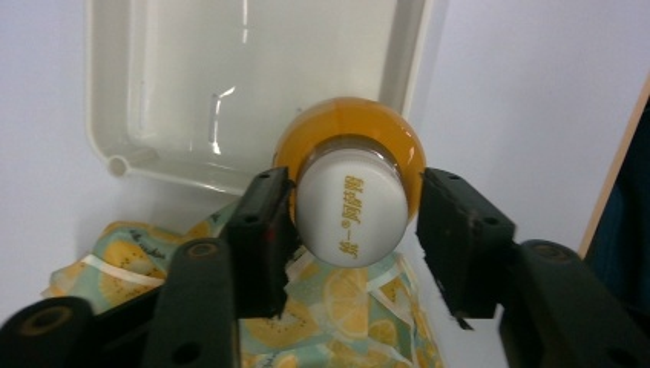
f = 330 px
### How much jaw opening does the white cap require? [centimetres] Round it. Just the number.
3

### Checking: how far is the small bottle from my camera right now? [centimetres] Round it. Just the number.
10

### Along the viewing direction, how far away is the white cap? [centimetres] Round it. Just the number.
10

